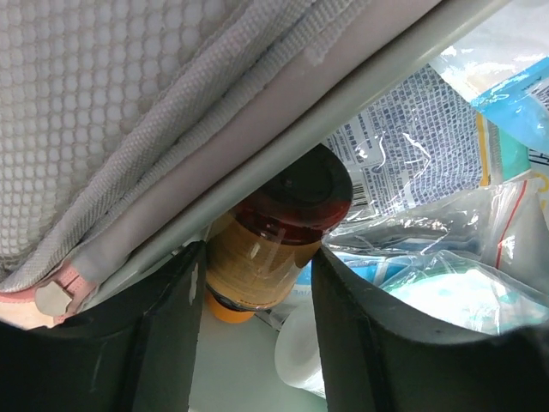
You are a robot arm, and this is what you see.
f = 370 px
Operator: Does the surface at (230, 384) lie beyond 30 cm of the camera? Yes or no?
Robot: no
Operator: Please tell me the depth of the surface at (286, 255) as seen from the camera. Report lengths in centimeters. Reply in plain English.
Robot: The surface at (286, 255) lies at roughly 12.8 cm from the camera.
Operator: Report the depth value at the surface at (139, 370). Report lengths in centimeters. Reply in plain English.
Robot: The camera is separated from the surface at (139, 370) by 6.6 cm.
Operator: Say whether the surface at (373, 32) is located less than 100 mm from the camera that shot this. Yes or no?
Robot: yes
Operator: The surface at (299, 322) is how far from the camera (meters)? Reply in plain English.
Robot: The camera sees the surface at (299, 322) at a depth of 0.210 m.
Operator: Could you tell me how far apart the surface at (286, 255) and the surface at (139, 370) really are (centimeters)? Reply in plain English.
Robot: The surface at (286, 255) and the surface at (139, 370) sit about 6.9 cm from each other.
